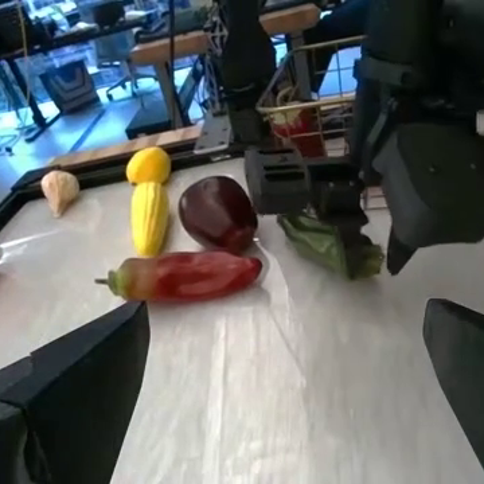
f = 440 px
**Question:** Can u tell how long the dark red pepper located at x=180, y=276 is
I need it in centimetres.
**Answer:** 14.1 cm.

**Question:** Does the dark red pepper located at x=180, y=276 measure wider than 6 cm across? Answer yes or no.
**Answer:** No.

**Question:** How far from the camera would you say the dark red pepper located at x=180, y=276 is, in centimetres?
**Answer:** 36.4 cm.

